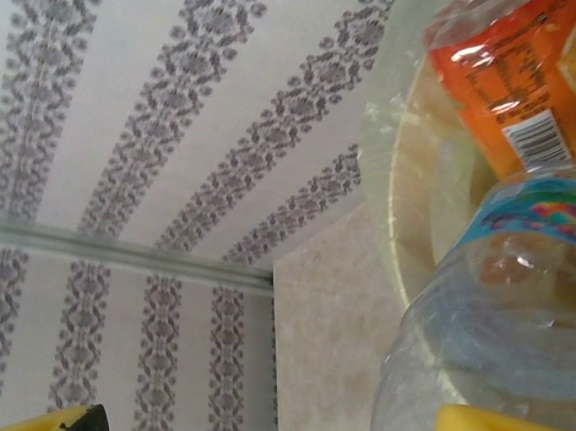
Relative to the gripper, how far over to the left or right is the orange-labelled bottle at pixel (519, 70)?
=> 0.101 m to the right.
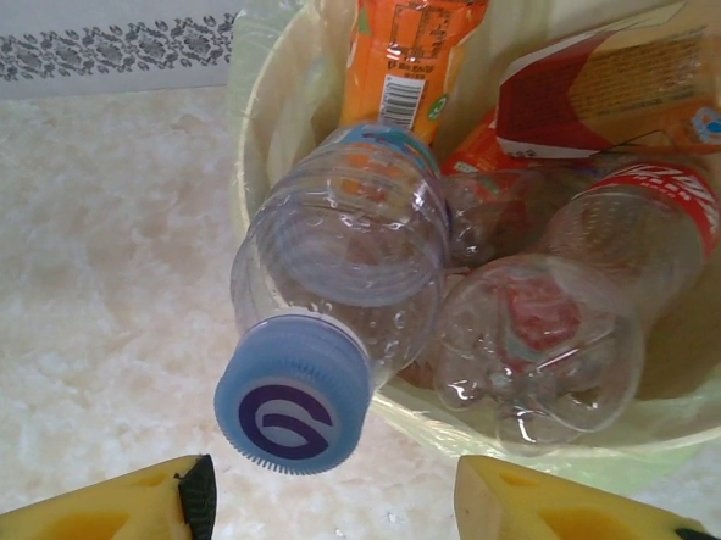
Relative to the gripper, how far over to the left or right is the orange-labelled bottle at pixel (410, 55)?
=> 0.037 m to the right.
